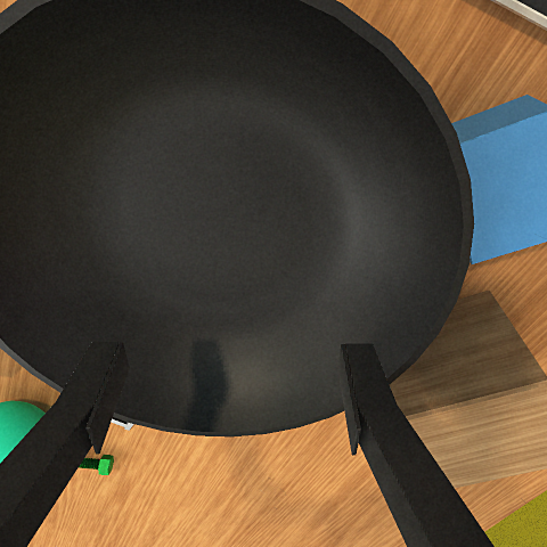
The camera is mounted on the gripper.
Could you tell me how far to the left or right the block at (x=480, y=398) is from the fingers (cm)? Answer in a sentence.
Relative to the jaws, the side-to-side position of the block at (x=480, y=398) is 8.2 centimeters right.
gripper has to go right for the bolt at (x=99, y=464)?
Nope
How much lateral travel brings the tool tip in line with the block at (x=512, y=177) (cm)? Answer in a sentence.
The side offset from the fingertips to the block at (x=512, y=177) works out to 8.7 centimeters right.
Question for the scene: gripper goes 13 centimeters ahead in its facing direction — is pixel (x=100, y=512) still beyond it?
Nope
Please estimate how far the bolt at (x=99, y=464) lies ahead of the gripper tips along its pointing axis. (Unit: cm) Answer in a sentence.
Ignoring sideways offset, the bolt at (x=99, y=464) is ahead of the fingertips along the approach axis by 5.3 centimeters.
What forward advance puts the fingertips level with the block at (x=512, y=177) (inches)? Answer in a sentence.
Only counting the approach direction, the block at (x=512, y=177) is forward of the fingertip plane by 1.7 inches.
